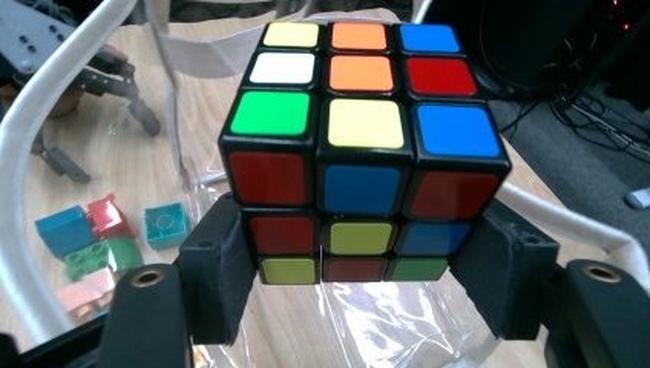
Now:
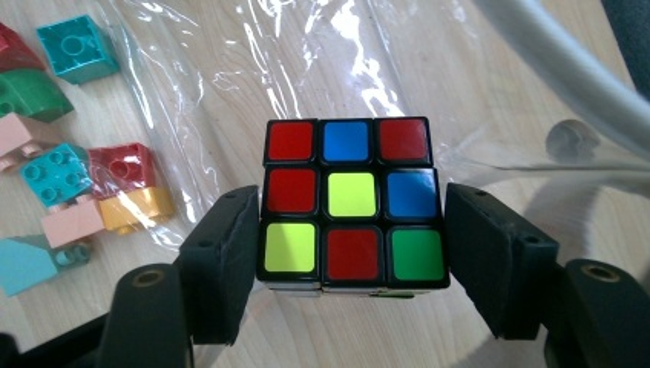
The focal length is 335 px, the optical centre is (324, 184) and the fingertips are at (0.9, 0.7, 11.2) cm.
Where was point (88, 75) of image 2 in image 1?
[167, 244]
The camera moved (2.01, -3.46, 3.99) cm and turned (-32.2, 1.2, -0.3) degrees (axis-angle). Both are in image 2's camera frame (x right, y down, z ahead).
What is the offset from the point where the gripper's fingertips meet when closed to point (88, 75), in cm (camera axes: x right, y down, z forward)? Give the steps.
Same point in image 1: (167, 244)
Lens distortion: small
Corrected for the turn = (167, 244) rotated by (32.2, -1.2, 0.3) degrees = (148, 47)
Shift in x = 148 - 88 = 60 px
Pixels from centre = 148 - 324 = -176 px
Depth = (focal length * move right - pixels from centre * move ahead) / shift = (335 * 2.01 - (-176) * 3.99) / 60 = (673.35 - (-702.24)) / 60 = 1375.59 / 60 = 22.9 cm
Right of the camera: about -16.3 cm
Down from the camera: about -7.5 cm
From the fingertips = (right, down, depth) - fingertips = (-16.3, -7.5, 22.9) - (0.9, 0.7, 11.2) = (-17.2, -8.2, 11.7) cm
Between the fingers? no
